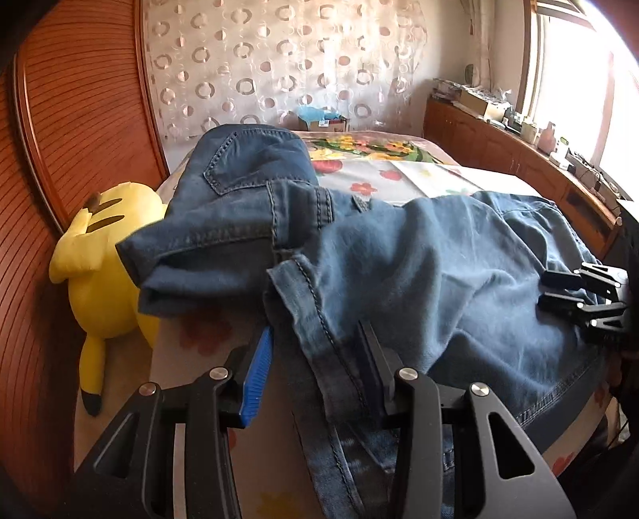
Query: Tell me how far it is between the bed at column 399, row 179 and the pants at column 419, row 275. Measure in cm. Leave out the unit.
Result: 23.9
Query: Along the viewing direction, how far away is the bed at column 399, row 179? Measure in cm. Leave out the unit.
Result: 31.8
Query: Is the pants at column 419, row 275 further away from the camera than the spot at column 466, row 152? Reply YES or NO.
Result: NO.
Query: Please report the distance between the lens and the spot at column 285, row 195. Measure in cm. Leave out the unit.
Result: 13.8
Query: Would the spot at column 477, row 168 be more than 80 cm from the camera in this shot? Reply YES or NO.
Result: YES.
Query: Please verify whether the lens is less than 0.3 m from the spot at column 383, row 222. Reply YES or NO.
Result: YES.
